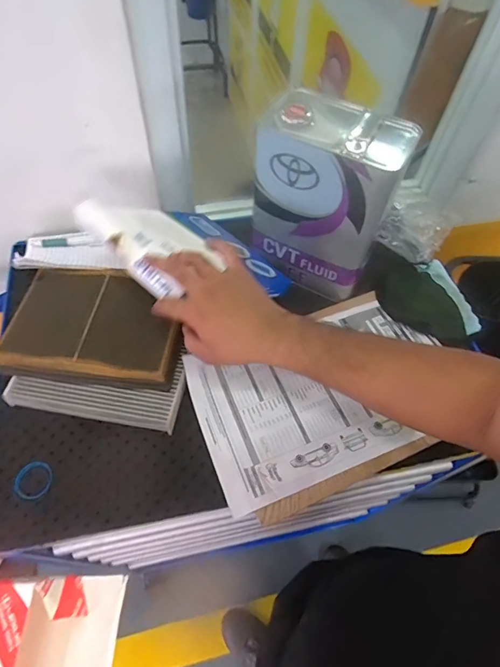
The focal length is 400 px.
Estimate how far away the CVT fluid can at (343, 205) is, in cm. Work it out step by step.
Edge pixels: (370, 110), (295, 283)
Real size ≈ 26.5 cm
Apparent size = √((370 − 295)² + (283 − 110)²) = 189 px
Distance = focal length × real size ÷ apparent size = 400 × 26.5 ÷ 189 = 56.1 cm
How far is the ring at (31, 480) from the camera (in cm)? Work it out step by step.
Edge pixels: (34, 461), (34, 501)
Real size ≈ 4.8 cm
Apparent size = 501 − 461 = 40 px
Distance = focal length × real size ÷ apparent size = 400 × 4.8 ÷ 40 = 48.0 cm
